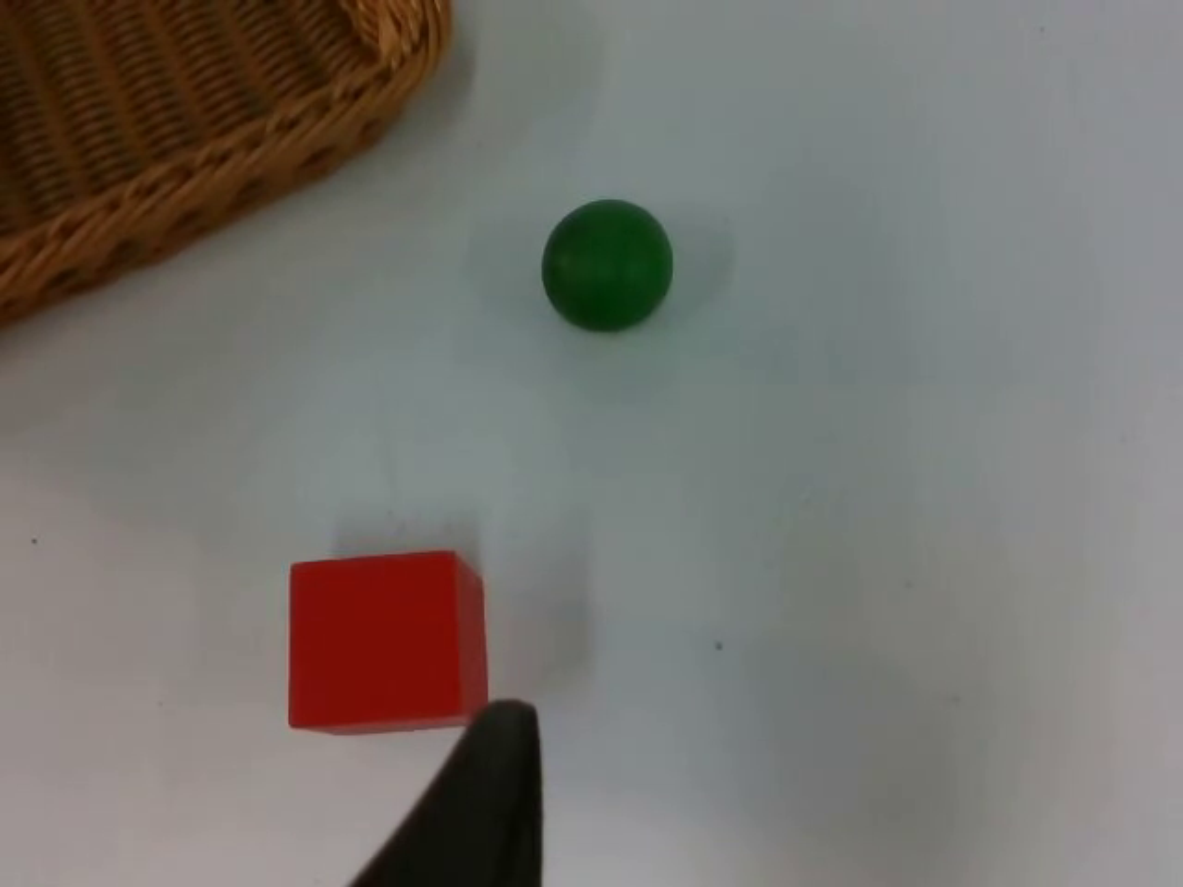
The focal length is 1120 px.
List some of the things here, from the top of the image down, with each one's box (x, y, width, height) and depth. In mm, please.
1. brown wicker basket: [0, 0, 449, 323], 417 mm
2. green ball: [542, 200, 131, 131], 359 mm
3. red cube: [288, 551, 200, 183], 317 mm

